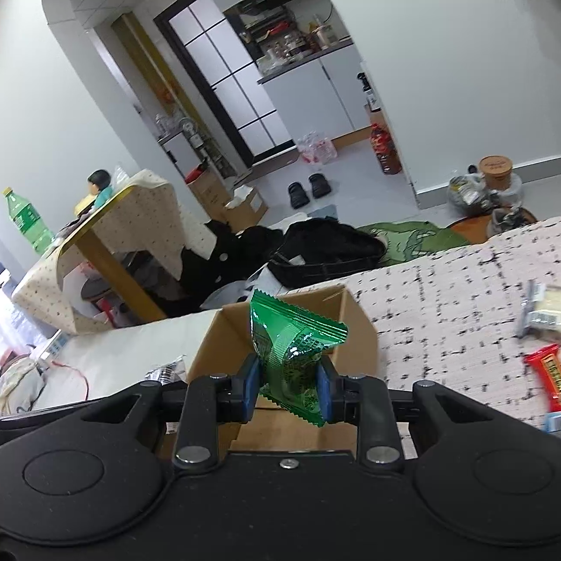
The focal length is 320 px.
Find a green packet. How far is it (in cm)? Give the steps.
Position in the image: (291, 338)
Opposite edges: (272, 401), (307, 311)
Apparent size = √((307 - 272)² + (401 - 311)²) = 97 px
Actual size ≈ 4.2 cm
Depth = focal length × actual size / apparent size = 320 × 4.2 / 97 = 13.9 cm
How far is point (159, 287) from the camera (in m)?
1.53
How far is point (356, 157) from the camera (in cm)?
204.3
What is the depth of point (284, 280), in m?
1.08
